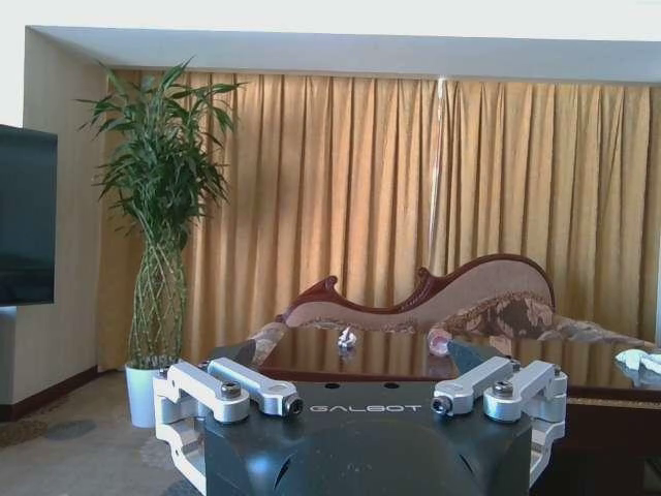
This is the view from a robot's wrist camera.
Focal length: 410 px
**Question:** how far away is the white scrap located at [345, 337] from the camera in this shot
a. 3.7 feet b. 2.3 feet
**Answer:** a

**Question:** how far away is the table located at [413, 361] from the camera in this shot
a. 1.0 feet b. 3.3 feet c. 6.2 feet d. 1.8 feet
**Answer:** b

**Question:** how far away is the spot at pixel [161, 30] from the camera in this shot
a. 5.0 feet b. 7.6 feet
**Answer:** b

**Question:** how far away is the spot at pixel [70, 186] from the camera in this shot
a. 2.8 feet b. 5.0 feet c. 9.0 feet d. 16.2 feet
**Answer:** c

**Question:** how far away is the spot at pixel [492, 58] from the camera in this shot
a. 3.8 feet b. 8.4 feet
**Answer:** b

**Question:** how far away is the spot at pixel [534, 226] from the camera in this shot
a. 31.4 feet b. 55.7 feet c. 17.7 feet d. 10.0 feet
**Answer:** d

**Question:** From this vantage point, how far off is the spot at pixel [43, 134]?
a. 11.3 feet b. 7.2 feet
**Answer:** b

